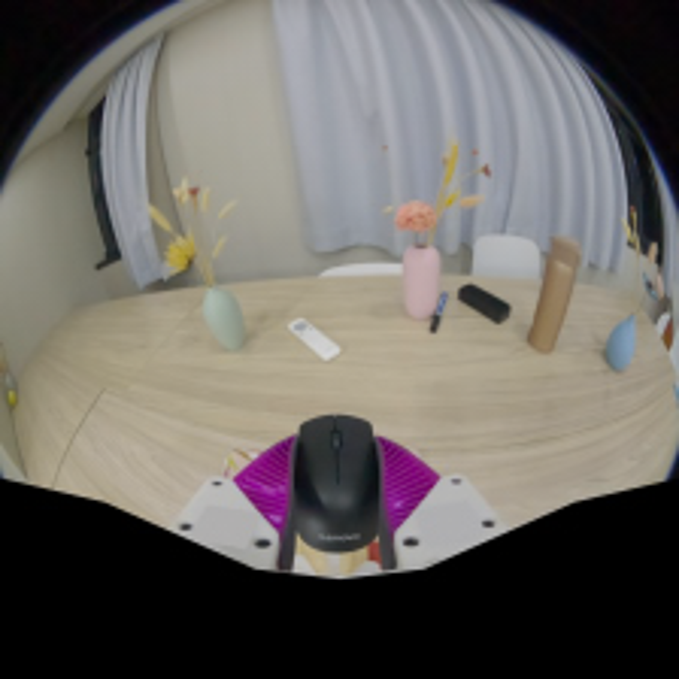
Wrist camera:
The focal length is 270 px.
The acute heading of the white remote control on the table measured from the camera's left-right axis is 56 deg.
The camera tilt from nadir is 52 deg.
